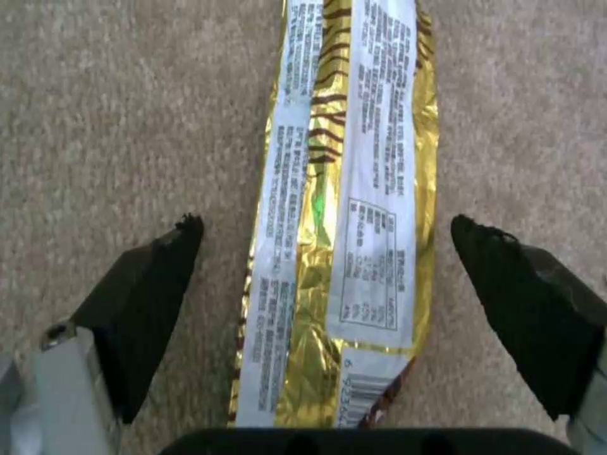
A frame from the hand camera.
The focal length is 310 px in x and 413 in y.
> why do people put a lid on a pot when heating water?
A lid traps heat and steam, so the water boils faster and uses less energy.
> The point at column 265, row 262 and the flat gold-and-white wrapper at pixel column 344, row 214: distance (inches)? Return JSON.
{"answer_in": 1.2}
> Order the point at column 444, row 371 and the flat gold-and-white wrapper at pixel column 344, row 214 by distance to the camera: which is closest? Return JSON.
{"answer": "flat gold-and-white wrapper at pixel column 344, row 214"}
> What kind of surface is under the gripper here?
Greyish-brown carpet
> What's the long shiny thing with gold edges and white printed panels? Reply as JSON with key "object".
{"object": "food wrapper or packet"}
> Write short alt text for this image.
A shiny printed wrapper lies on a carpet between two black gripper fingers.
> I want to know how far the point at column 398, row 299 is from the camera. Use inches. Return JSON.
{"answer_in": 4.6}
